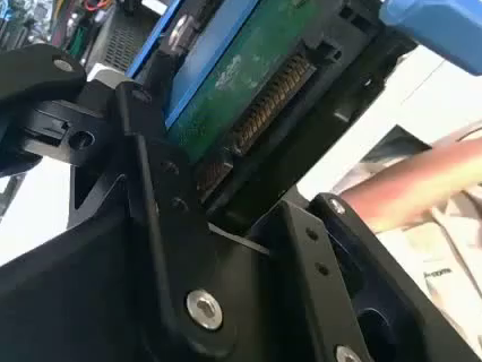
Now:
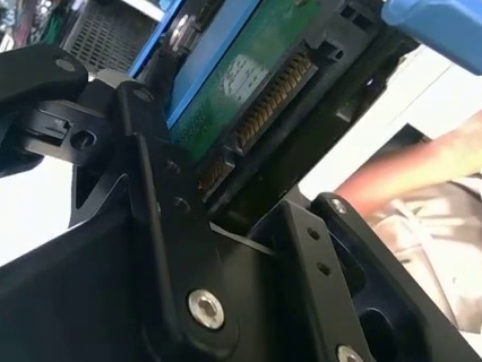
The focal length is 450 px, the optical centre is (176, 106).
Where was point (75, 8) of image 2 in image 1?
[97, 19]
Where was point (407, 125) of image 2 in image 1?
[398, 126]
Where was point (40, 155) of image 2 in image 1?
on the gripper
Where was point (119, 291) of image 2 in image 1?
on the gripper
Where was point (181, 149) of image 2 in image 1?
on the gripper
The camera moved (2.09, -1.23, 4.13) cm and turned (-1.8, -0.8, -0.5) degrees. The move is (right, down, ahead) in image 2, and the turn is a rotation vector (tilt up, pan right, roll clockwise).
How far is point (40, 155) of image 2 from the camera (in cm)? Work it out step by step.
Same point in image 1: it moves with the camera, so can't triangulate
Estimated depth: about 10.5 cm
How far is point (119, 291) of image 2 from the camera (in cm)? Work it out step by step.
Same point in image 1: it moves with the camera, so can't triangulate
Estimated depth: about 7.0 cm
